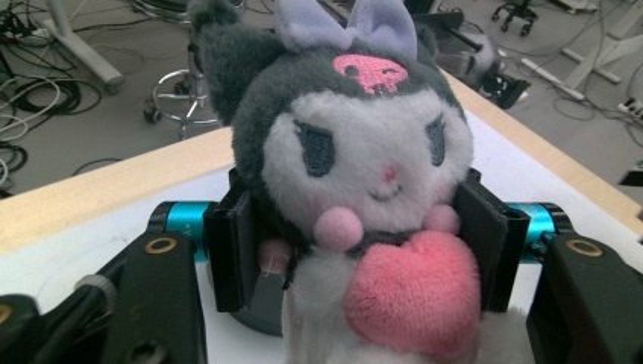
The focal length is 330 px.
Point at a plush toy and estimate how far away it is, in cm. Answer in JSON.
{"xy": [341, 112], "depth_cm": 7.5}
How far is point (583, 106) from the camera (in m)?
2.19
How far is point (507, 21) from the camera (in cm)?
295.9
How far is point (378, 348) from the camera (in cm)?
6.7
